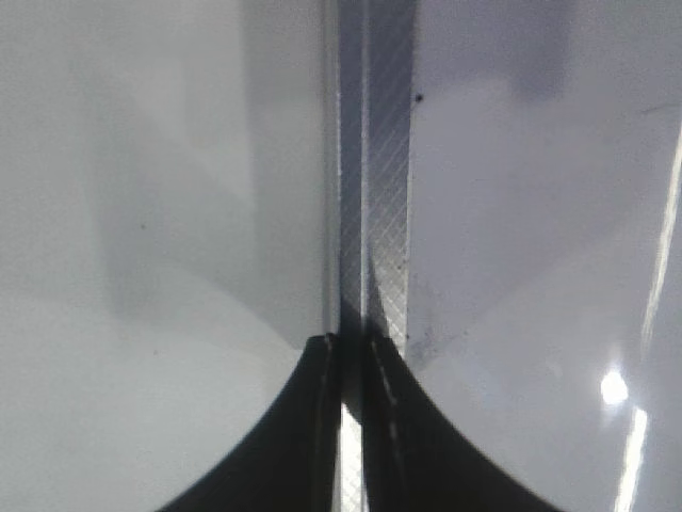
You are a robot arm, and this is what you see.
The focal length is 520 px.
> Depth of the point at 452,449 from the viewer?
7.6 cm.
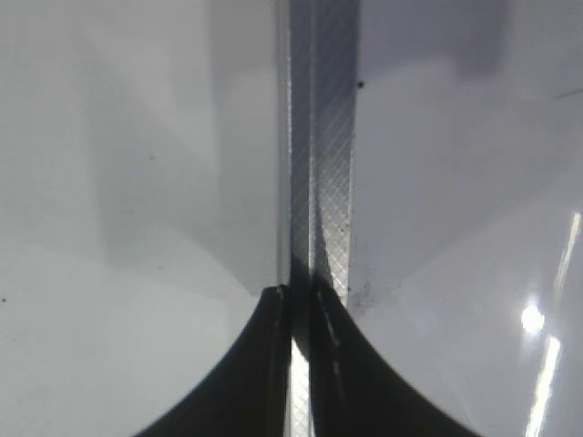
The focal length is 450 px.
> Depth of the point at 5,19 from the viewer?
13.1 cm.
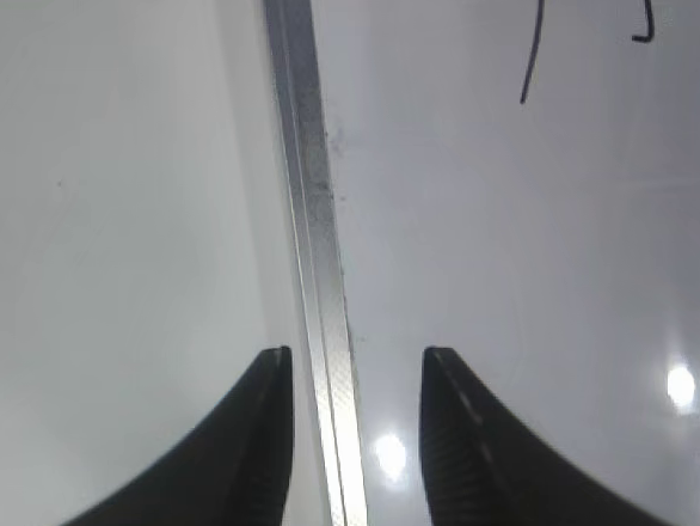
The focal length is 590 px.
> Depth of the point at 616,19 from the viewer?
28.5 cm.
